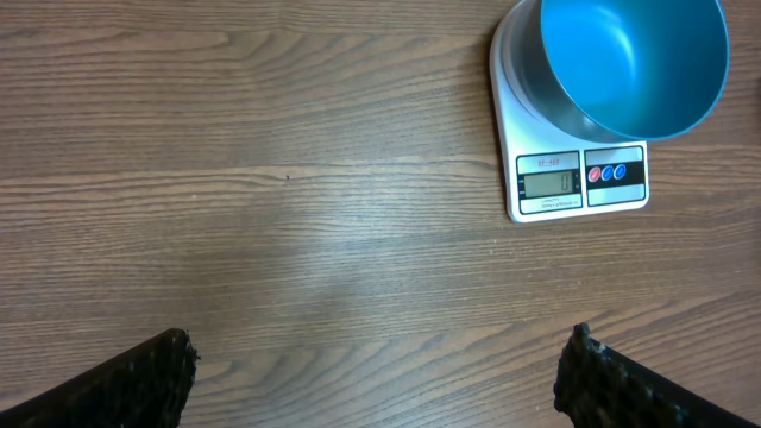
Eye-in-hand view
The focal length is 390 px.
How far apart are the jaw tips and the blue bowl at (637, 51)? Answer in centimeters. Number only.

41

How far apart are the jaw tips and the white scale at (574, 177)? Answer in centimeters. Number only.

34

